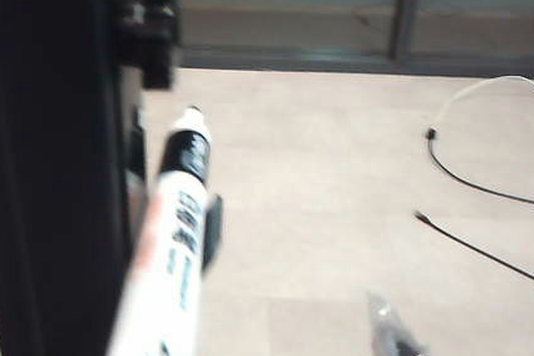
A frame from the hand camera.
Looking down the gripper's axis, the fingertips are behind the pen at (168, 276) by 2 cm.
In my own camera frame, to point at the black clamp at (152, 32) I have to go up.
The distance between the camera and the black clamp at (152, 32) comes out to 11 cm.
